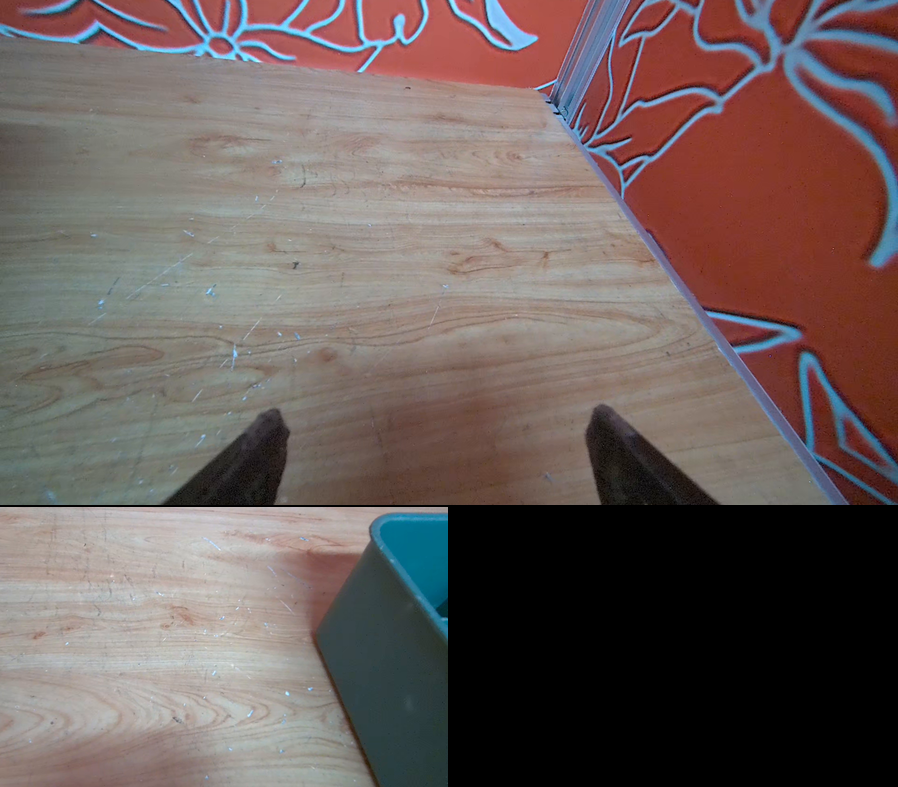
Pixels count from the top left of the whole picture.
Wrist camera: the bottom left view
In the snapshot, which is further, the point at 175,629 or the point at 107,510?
the point at 107,510

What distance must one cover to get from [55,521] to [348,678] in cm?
29.7

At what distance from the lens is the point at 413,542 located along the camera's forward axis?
0.215 meters

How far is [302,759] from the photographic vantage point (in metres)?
0.180

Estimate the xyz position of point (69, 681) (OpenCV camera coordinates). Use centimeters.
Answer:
(-10.6, 2.2, 16.8)

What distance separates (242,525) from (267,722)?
0.215 meters

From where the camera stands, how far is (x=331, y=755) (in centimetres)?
18.8

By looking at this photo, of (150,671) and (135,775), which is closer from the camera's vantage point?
(135,775)

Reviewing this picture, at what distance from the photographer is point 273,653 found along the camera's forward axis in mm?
225

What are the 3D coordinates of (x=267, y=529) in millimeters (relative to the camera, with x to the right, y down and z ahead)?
(43, -118, 325)

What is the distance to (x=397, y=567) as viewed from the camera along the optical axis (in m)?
0.167

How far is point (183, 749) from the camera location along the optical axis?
6.42 inches

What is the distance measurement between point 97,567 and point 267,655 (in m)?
0.166

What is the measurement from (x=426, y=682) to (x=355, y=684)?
0.152ft

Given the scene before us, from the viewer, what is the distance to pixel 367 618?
18.8 cm

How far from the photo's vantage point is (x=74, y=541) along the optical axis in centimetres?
25.0

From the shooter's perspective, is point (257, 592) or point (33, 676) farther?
point (257, 592)

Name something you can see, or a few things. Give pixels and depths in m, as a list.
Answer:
- tray wall (429, 712): 0.152 m
